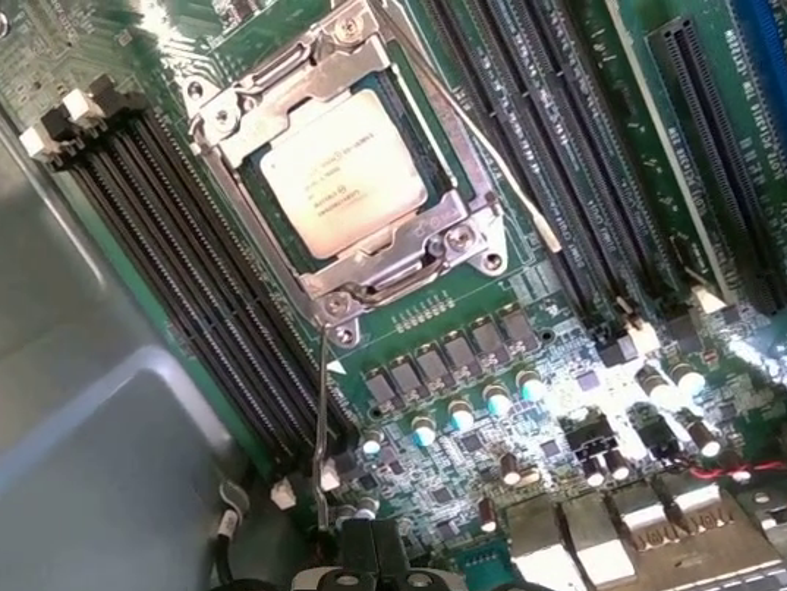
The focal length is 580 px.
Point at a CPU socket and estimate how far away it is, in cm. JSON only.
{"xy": [352, 175], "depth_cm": 17.9}
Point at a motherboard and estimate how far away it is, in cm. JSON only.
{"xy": [463, 250], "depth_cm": 18.3}
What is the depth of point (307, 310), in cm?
20.5
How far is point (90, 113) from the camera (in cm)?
17.5
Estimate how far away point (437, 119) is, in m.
0.173
